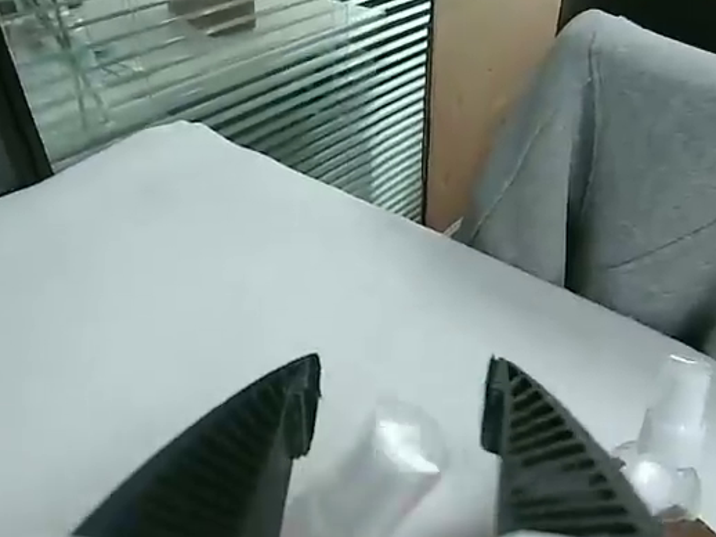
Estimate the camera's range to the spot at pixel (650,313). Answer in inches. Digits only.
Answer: 21.0
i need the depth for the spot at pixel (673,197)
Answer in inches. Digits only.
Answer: 18.2
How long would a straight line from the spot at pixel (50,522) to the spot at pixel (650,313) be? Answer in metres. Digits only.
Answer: 0.476
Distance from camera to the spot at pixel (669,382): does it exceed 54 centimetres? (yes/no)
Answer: no
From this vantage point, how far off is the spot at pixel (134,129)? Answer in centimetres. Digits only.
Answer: 81.8
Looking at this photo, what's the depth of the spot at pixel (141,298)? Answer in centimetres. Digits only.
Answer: 53.8
